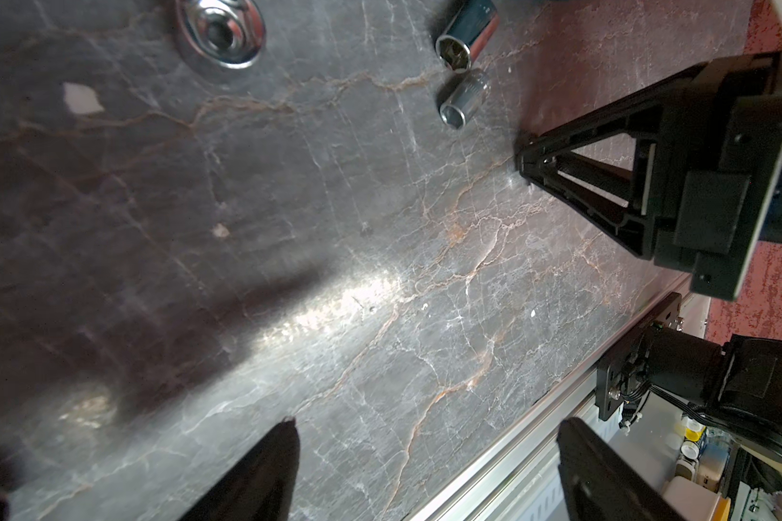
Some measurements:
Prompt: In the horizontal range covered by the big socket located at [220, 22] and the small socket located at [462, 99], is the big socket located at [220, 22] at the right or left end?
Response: left

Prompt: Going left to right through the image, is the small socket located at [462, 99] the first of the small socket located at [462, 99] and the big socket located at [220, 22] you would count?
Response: no

